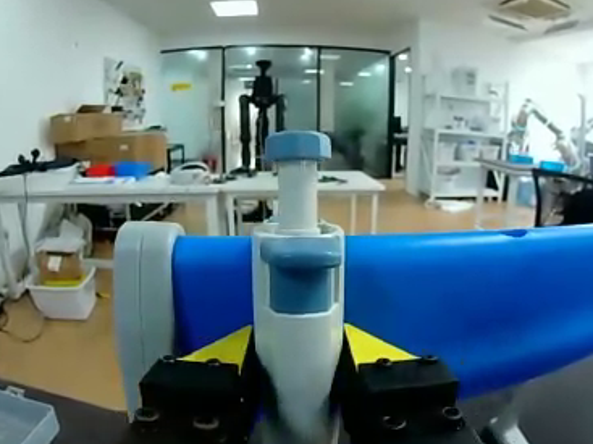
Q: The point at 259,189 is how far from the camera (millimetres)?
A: About 1581 mm.
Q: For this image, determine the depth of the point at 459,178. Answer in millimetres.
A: Approximately 4218 mm.
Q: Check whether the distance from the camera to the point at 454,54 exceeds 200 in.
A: No
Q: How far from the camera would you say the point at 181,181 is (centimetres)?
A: The point at 181,181 sits about 161.0 cm away.
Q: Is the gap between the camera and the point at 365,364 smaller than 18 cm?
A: Yes
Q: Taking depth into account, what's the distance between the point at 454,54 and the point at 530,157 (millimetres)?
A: Just about 2037 mm.
